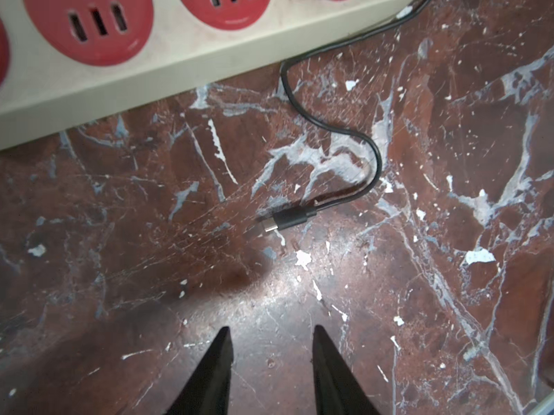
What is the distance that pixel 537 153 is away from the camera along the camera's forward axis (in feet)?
0.566

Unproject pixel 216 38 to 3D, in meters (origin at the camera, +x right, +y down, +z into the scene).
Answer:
(-0.022, -0.058, 0.085)

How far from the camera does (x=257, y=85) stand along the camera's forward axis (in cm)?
11.8

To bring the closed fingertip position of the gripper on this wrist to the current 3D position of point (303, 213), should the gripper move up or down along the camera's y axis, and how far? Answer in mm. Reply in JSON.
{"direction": "up", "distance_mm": 47}

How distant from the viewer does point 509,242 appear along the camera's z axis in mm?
176

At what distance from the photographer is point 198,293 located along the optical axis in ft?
0.399

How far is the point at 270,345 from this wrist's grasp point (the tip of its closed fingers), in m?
0.048

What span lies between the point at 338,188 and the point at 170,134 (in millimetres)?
93

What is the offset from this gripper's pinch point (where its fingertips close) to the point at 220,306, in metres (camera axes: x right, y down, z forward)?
(-0.028, 0.000, 0.030)

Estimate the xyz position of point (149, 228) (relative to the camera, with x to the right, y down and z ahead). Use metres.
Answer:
(-0.063, 0.010, 0.112)

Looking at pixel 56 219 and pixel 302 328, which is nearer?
pixel 56 219

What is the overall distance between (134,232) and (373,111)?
0.142 m

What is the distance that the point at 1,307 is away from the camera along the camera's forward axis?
100 mm

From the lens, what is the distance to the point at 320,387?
81 mm

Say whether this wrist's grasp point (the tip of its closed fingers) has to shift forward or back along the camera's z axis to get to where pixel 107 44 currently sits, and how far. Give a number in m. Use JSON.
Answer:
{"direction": "back", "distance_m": 0.021}

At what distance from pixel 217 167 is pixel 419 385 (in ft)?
0.648

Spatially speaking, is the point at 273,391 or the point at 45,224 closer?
the point at 45,224

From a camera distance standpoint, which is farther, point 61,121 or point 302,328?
point 302,328

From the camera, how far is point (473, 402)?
185 mm

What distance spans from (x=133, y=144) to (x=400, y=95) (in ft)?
0.483

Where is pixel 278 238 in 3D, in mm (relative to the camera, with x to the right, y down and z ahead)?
(1, 16, 130)

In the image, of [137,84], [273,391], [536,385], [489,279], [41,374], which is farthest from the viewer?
[536,385]

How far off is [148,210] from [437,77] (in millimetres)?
179

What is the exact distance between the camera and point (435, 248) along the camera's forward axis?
0.159 m

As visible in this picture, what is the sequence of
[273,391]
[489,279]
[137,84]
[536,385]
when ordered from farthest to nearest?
[536,385], [489,279], [273,391], [137,84]

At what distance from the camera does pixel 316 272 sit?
0.453 feet
